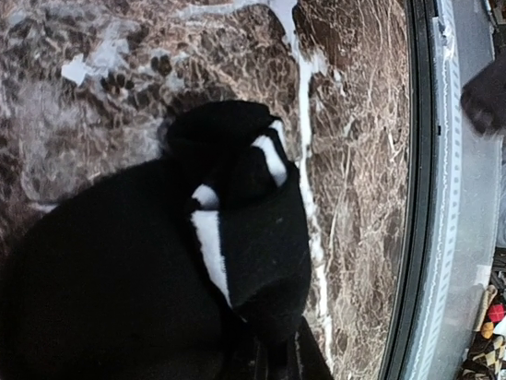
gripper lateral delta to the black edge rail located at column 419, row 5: 113 mm right
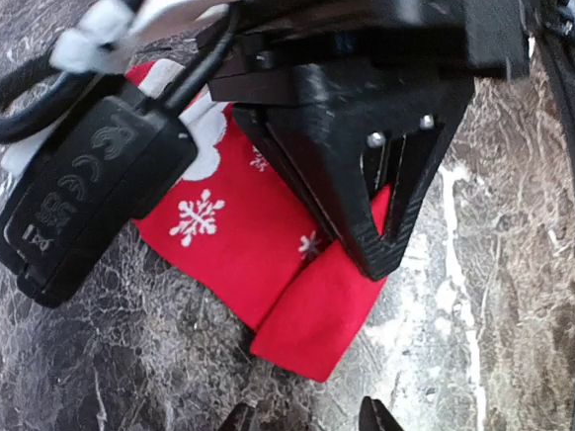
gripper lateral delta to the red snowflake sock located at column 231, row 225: 30 mm left
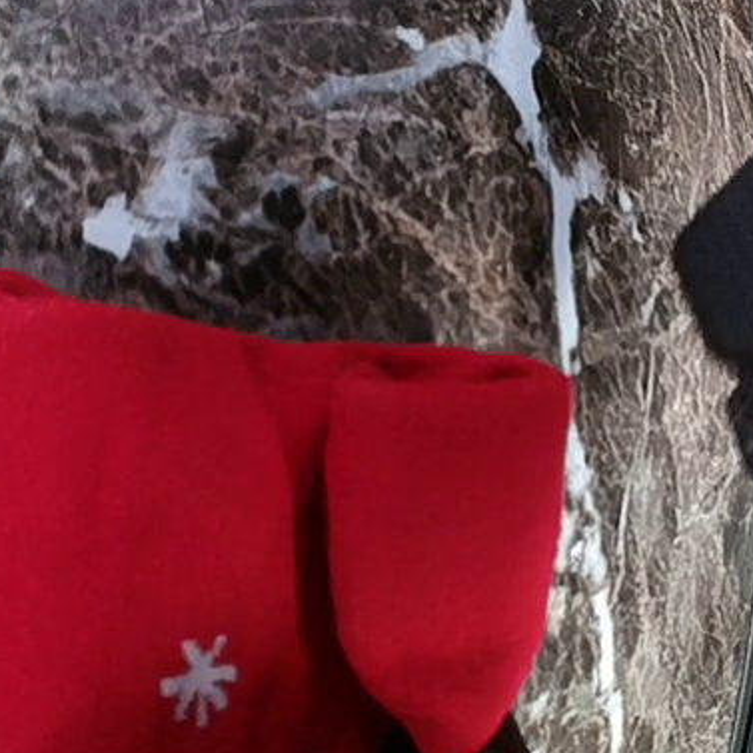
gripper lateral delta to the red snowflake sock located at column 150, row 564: 33 mm left
